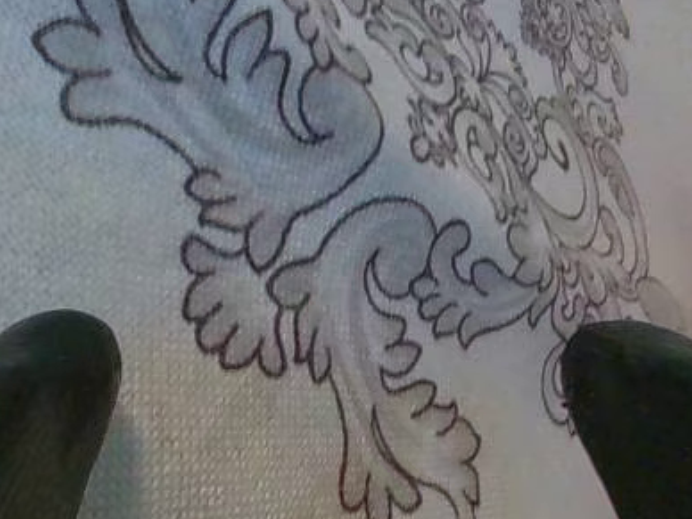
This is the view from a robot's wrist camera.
The range from the camera to point x=193, y=166 is 13.5 cm.
Along the camera's viewing axis, point x=680, y=77 is 47.2 cm out.
By my estimate, point x=509, y=364 is 21.0 cm from the camera.
The camera sees point x=377, y=263 at a depth of 17.1 cm.
Ranking point x=311, y=378 and point x=682, y=391 by depth, the farther comes out as point x=311, y=378.
Taking depth into account, point x=680, y=77 and point x=682, y=391 are 44.9 cm apart.
